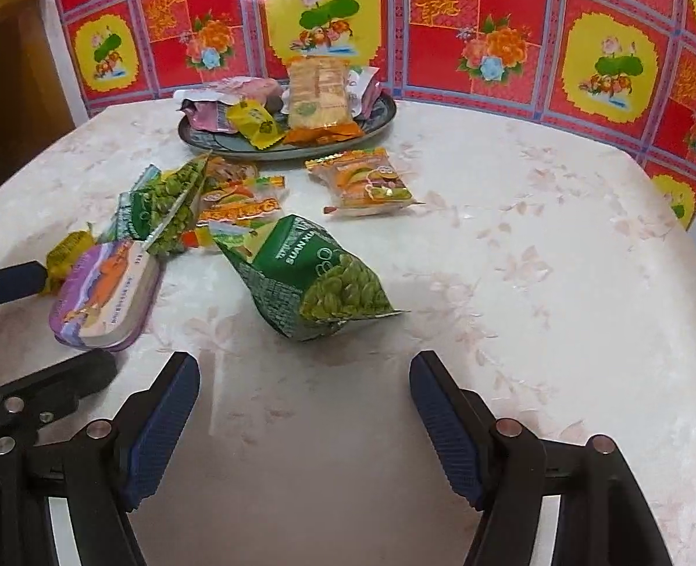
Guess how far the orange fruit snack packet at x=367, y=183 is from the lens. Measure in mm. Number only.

173

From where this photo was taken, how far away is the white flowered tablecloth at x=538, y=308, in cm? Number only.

14.5

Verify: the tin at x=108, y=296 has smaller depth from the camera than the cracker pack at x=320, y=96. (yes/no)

yes

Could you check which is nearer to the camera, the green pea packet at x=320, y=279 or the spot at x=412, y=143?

green pea packet at x=320, y=279

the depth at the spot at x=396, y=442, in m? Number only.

0.109

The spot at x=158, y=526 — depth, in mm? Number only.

84

